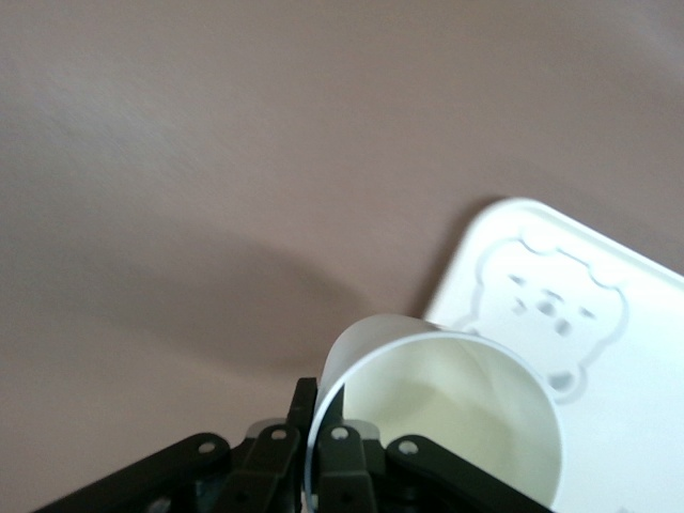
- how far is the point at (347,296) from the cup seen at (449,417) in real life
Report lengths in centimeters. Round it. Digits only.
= 9
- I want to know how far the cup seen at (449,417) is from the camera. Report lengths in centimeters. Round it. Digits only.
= 19
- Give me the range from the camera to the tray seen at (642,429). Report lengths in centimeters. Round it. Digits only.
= 27
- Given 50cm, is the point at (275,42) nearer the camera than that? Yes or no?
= yes
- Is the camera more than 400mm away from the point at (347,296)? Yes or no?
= no
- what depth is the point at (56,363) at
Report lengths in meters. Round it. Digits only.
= 0.24
